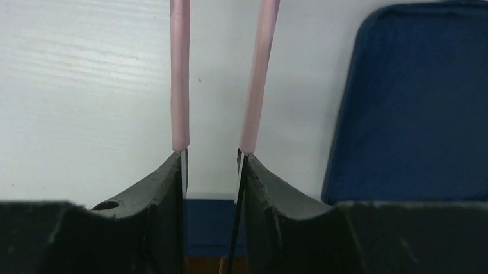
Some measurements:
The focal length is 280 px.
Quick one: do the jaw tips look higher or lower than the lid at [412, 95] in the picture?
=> The jaw tips are lower in the picture.
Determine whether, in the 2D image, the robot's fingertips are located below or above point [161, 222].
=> In the 2D image, the robot's fingertips are above point [161, 222].
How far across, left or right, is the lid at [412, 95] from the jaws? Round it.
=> For the lid at [412, 95]: 16 cm to the right.
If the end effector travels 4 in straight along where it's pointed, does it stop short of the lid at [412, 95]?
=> No
